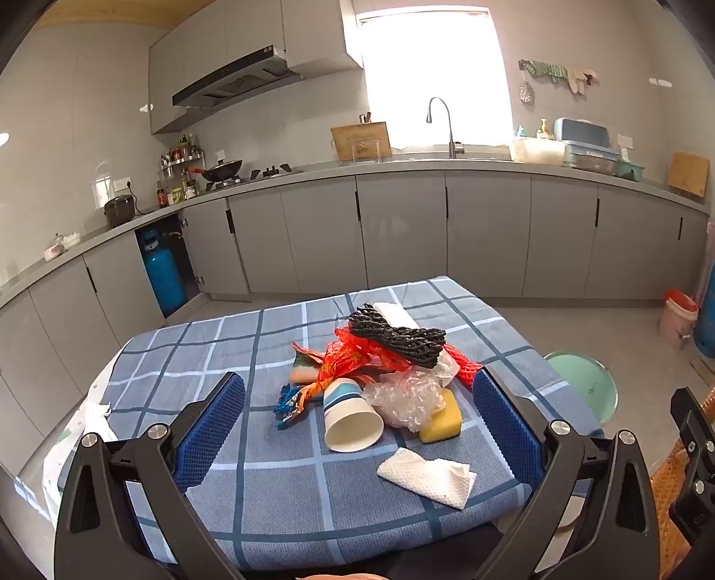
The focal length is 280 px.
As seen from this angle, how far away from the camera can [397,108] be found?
5.009ft

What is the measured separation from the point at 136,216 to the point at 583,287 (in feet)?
9.655

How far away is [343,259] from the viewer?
150.2cm

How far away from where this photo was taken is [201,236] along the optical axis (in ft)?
5.510

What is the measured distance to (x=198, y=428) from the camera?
0.233 feet

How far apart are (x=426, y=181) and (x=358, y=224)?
408 millimetres

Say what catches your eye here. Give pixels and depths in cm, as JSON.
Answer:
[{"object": "table", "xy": [269, 494], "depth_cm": 25.2}]

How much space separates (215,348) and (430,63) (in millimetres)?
1931

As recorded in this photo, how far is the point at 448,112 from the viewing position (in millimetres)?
1368

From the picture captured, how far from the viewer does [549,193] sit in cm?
105.0

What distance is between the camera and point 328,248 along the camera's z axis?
1496 mm

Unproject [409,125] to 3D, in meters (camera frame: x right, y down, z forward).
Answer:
(0.338, -1.063, 1.562)

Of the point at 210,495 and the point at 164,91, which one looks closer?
the point at 210,495

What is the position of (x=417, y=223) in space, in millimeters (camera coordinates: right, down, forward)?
(288, -322, 1310)

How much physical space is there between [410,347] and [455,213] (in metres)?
1.093

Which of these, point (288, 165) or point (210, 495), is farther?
point (288, 165)

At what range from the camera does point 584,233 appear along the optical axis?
1.063 metres

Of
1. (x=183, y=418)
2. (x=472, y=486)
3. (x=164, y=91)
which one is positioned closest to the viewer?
(x=183, y=418)
